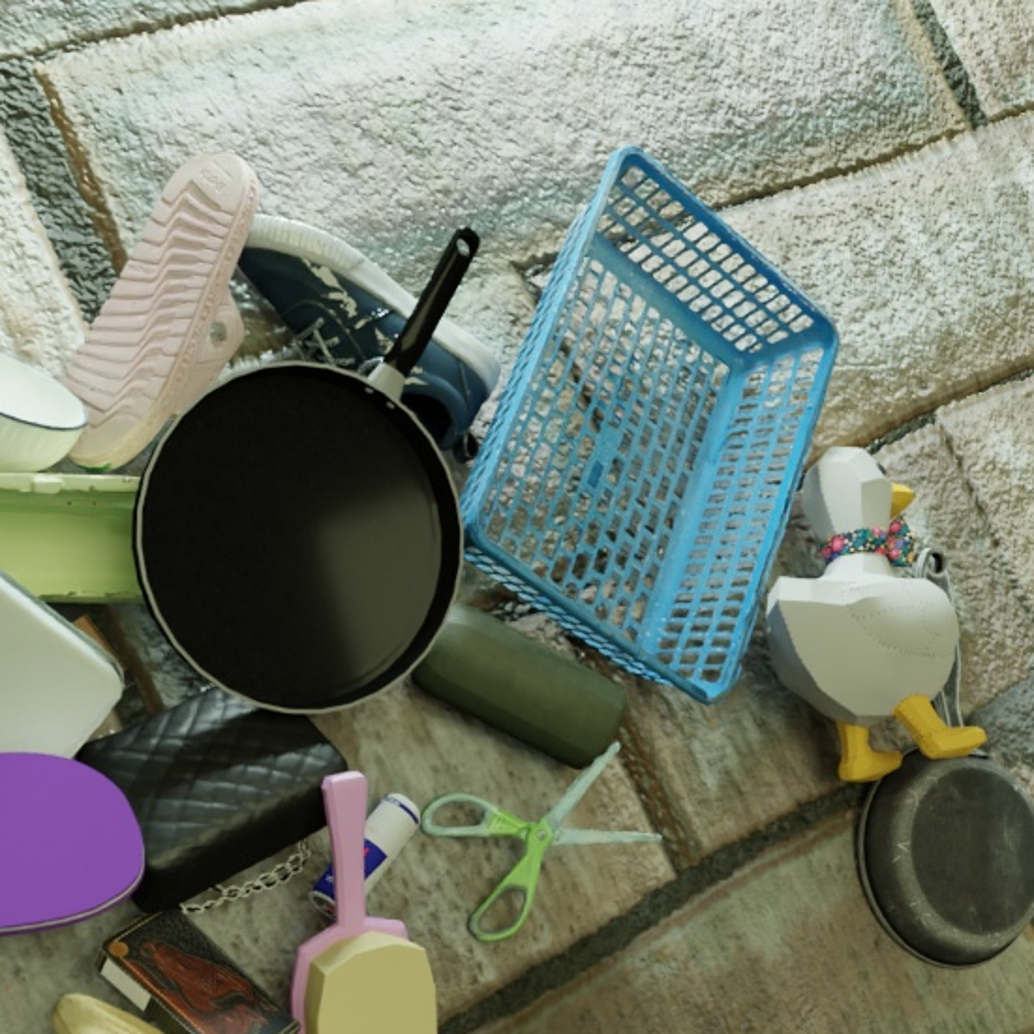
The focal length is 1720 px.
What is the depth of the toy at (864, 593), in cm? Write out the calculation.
Edges: (830, 448), (935, 759)
True size parallel to the image plane ≈ 25.8 cm
Size in pixels = √((935 − 830)² + (759 − 448)²) = 328 px
Depth = focal length × true size ÷ size in pixels = 1720 × 25.8 ÷ 328 = 135.3 cm
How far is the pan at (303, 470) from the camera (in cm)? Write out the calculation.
Edges: (467, 229), (229, 692)
True size parallel to the image plane ≈ 34.2 cm
Size in pixels = √((467 − 229)² + (692 − 229)²) = 521 px
Depth = focal length × true size ÷ size in pixels = 1720 × 34.2 ÷ 521 = 112.9 cm
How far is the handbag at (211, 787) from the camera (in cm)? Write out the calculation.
Edges: (142, 842), (341, 752)
True size parallel to the image plane ≈ 14.3 cm
Size in pixels = √((341 − 142)² + (842 − 752)²) = 218 px
Depth = focal length × true size ÷ size in pixels = 1720 × 14.3 ÷ 218 = 112.8 cm
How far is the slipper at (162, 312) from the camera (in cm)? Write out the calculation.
Edges: (246, 161), (78, 466)
True size parallel to the image plane ≈ 23.9 cm
Size in pixels = √((246 − 78)² + (466 − 161)²) = 348 px
Depth = focal length × true size ÷ size in pixels = 1720 × 23.9 ÷ 348 = 118.1 cm
